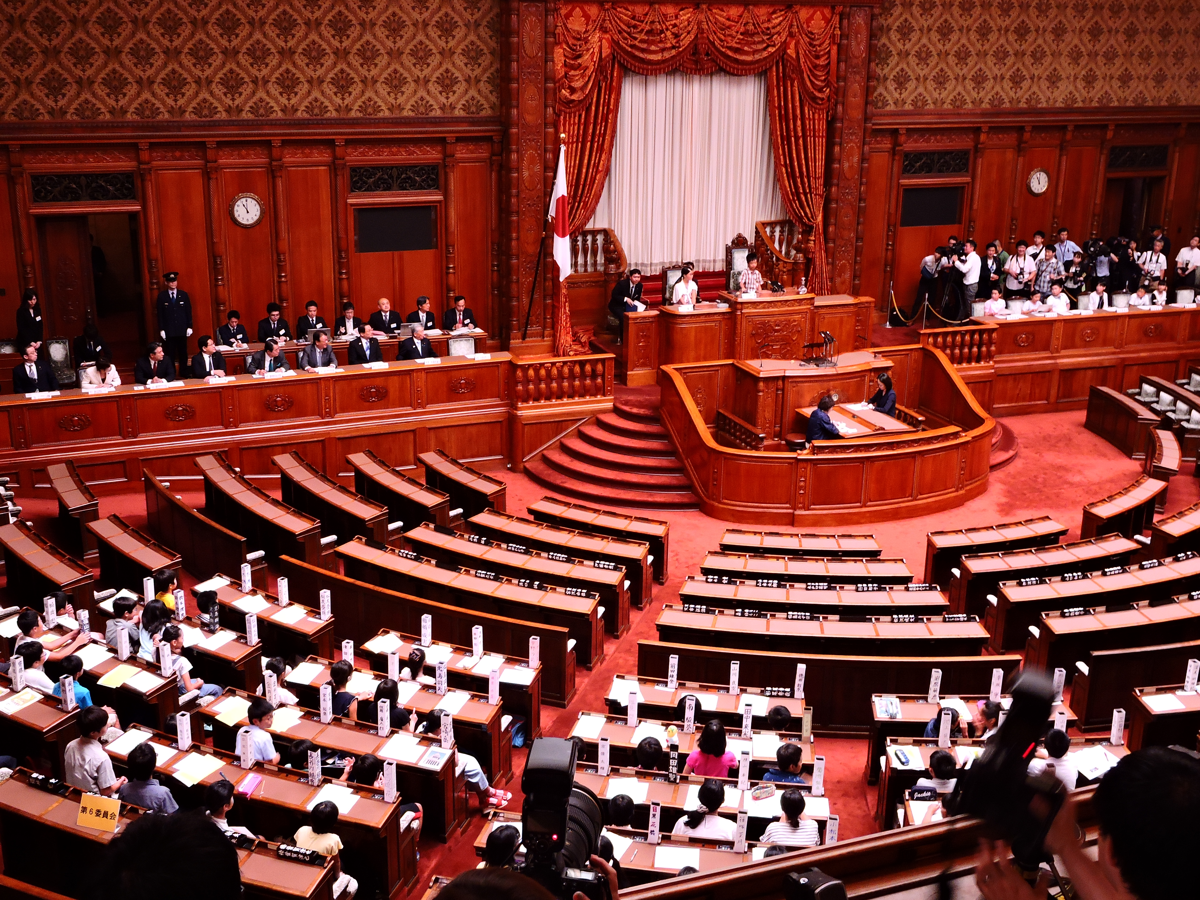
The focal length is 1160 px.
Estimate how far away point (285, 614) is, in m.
8.984
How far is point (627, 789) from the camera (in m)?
6.789
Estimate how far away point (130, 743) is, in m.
7.105
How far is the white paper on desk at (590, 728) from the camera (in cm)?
756.2
